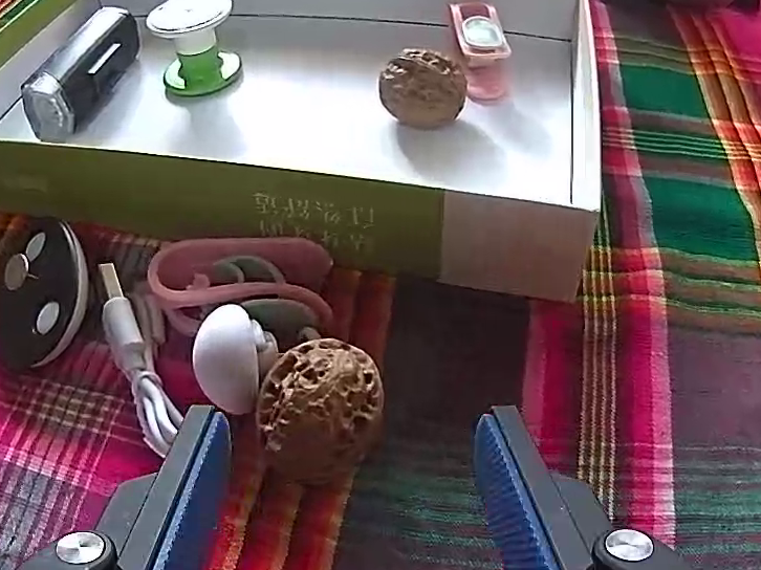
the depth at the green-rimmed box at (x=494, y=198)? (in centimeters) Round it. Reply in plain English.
In this image, the depth of the green-rimmed box at (x=494, y=198) is roughly 15 cm.
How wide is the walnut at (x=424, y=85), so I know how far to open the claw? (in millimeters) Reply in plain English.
From the image, the width of the walnut at (x=424, y=85) is estimated at 29 mm.
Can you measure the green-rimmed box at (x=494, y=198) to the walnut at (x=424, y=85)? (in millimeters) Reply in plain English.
The actual distance between the green-rimmed box at (x=494, y=198) and the walnut at (x=424, y=85) is close to 75 mm.
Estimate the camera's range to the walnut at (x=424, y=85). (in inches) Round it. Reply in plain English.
Looking through the camera, the walnut at (x=424, y=85) is about 8 in away.
